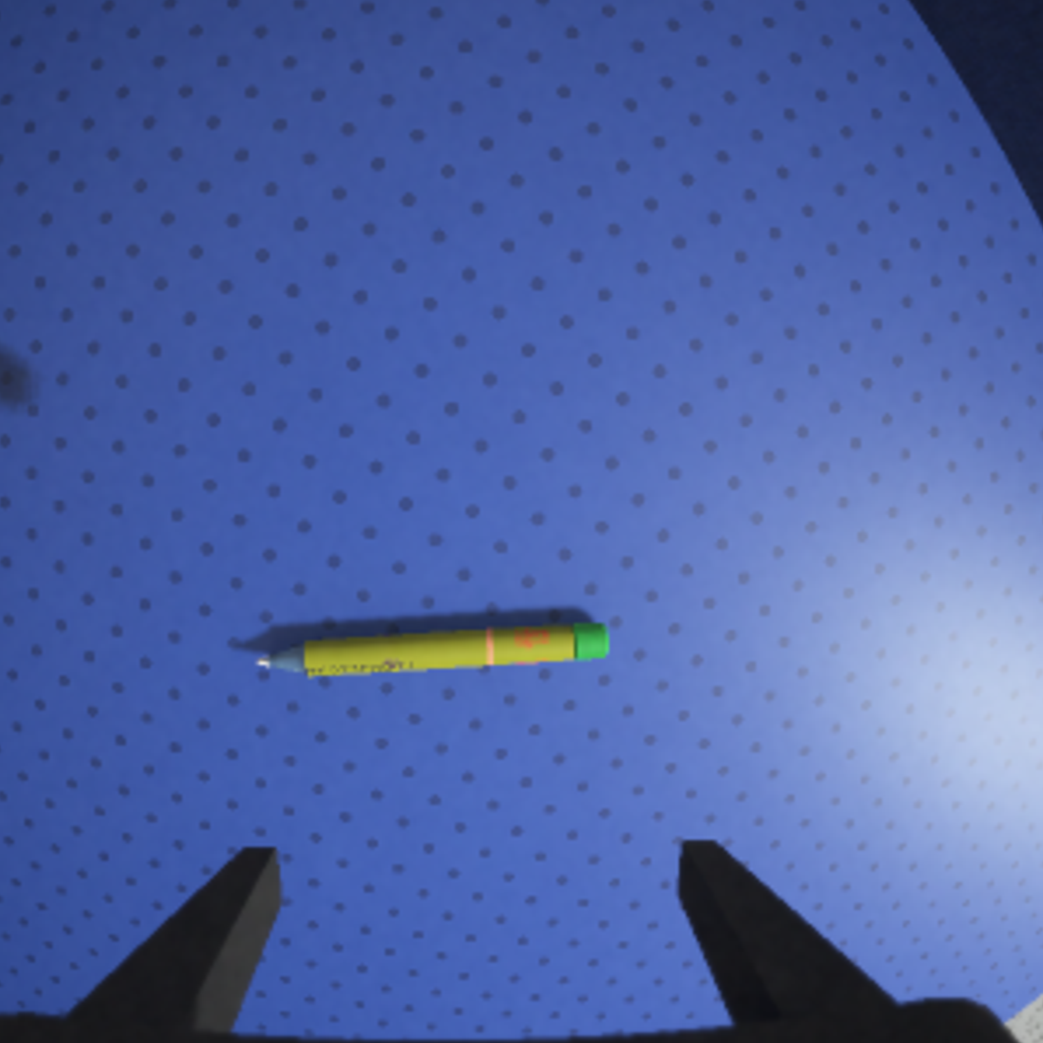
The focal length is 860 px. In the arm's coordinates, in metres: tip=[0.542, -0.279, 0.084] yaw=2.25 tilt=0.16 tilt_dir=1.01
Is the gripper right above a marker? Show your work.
Marker: pixel (446, 649)
Where the gripper would land: (454, 639)
Error right in the image ≈ -0.002 m
Error up in the image ≈ -0.002 m
Image right, in the arm's axes = (cos(yaw), sin(yaw)) = (cos(2.25), sin(2.25)) = (-0.628, 0.778)
Image up, in the arm's axes = (-sin(yaw), cos(yaw)) = (-0.778, -0.628)
Move = error right * image right + error up * image up = -0.002 * (-0.628, 0.778) + (-0.002) * (-0.778, -0.628) = (0.003, 0.000) m
New position = tip + move = (0.542, -0.279) + (0.003, 0.000) = (0.545, -0.279) m
Length of the move = sqrt(0.003^2 + 0.000^2) = 0.003 m
Lined up (within 0.02 m)? 0.003 < 0.02, so yes
